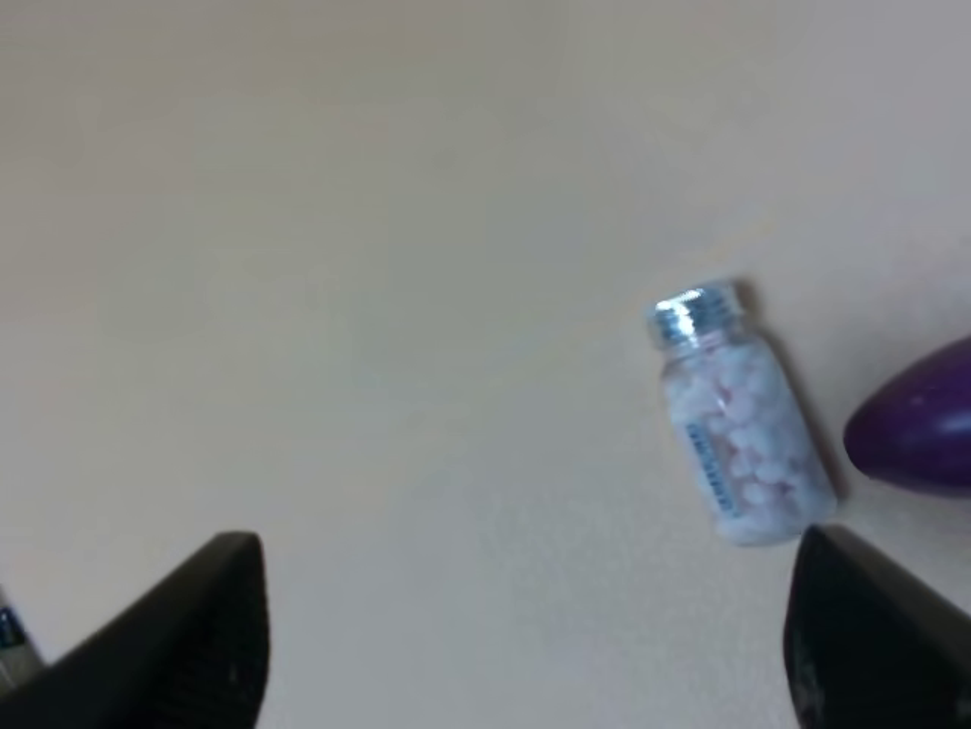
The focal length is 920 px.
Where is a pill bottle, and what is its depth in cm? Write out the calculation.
Position in the image: (732, 415)
Edge pixels: (678, 441), (793, 390)
Span in pixels = sqrt((793 - 678)^2 + (441 - 390)^2) = 126 px
Physical span: about 4.0 cm
Distance = focal length * physical span / span in pixels = 920 * 4.0 / 126 = 29.2 cm
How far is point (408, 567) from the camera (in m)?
0.339
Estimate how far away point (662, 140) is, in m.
0.317
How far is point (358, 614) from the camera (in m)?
0.343
